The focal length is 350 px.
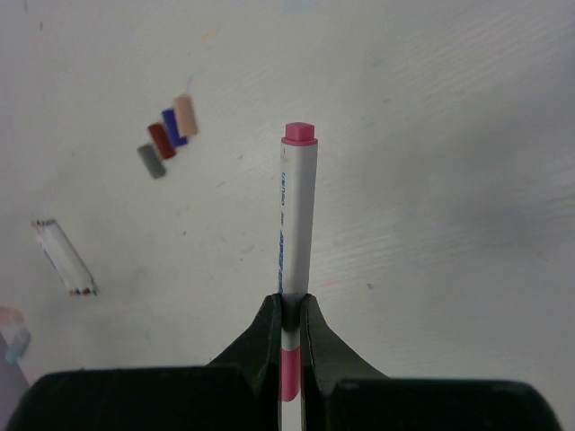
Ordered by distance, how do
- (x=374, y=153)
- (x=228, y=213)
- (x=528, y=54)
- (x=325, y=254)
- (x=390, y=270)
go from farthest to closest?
(x=228, y=213) > (x=325, y=254) > (x=390, y=270) > (x=374, y=153) > (x=528, y=54)

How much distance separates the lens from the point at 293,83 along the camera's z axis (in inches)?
9.10

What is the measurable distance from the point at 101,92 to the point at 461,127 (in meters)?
0.311

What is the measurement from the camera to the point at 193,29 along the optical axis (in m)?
0.255

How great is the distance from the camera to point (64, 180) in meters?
0.411

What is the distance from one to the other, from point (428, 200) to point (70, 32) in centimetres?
34.7

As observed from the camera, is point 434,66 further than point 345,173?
No

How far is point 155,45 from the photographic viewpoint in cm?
27.7

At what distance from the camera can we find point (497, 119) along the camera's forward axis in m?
0.182

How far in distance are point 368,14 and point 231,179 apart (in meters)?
0.152

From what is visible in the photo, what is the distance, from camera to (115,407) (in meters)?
0.041

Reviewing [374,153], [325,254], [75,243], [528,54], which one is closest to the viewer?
[528,54]

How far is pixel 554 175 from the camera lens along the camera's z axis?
0.582 ft

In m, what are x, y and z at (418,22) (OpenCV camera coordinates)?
(0.065, -0.105, 0.185)

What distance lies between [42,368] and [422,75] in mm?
833

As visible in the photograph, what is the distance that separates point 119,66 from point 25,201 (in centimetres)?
30.0

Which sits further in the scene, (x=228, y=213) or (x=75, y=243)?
(x=75, y=243)

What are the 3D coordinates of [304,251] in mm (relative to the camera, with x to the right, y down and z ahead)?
(3, 11, 124)

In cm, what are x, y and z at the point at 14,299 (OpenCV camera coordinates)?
(-50.6, 14.2, 63.1)

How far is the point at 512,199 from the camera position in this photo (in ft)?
0.625

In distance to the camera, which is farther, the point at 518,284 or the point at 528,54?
the point at 518,284

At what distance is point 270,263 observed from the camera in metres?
0.294

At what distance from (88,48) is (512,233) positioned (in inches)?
14.58
